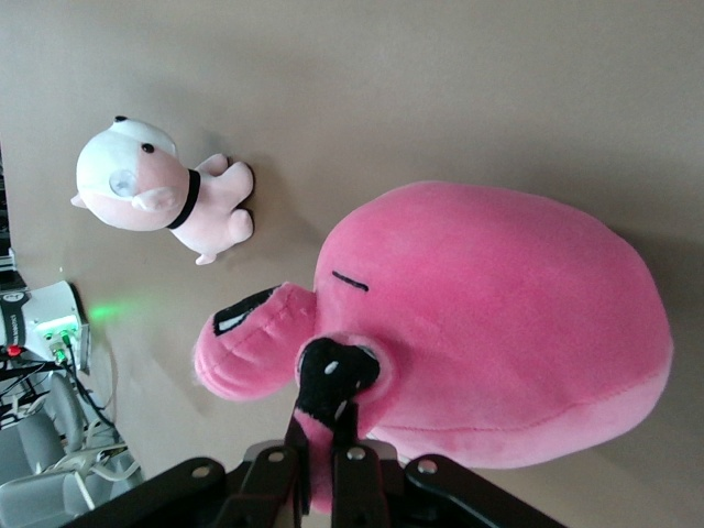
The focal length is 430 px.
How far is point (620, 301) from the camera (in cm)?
17.5
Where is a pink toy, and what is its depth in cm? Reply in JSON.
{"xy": [492, 329], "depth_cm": 16.8}
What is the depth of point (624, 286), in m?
0.179
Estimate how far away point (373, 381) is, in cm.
14.6
